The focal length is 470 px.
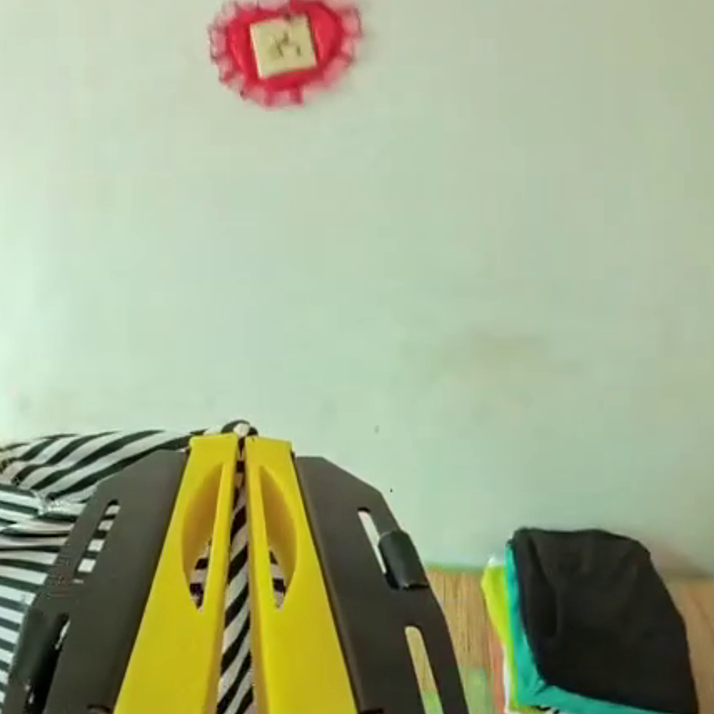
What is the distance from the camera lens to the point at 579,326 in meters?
0.78

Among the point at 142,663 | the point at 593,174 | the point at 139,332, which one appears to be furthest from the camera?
the point at 139,332

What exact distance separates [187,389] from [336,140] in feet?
1.80

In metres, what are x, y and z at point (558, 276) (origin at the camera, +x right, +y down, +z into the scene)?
(0.336, -0.140, 0.768)

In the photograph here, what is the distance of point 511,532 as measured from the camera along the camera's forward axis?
0.87m

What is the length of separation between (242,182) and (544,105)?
0.53 metres

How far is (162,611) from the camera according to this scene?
6.2 centimetres

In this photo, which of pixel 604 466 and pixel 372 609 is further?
pixel 604 466

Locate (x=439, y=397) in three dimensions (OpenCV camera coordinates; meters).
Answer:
(0.148, 0.068, 0.841)

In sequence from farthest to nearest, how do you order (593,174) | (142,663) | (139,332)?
(139,332), (593,174), (142,663)

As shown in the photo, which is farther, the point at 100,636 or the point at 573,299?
the point at 573,299

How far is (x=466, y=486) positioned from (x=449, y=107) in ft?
2.15

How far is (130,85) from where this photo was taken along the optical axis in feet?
2.56

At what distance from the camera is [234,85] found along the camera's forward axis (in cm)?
76.5

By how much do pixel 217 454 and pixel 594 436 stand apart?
2.790ft

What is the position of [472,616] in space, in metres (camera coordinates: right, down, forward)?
(0.234, 0.451, 0.769)

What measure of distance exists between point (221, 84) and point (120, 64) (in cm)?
23.1

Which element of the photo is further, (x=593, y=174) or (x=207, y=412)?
(x=207, y=412)

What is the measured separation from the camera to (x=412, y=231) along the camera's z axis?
2.586 ft

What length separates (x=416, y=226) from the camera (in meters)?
0.79

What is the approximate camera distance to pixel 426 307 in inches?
31.93

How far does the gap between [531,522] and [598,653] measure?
1.180ft

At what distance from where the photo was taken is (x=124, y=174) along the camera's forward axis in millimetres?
822
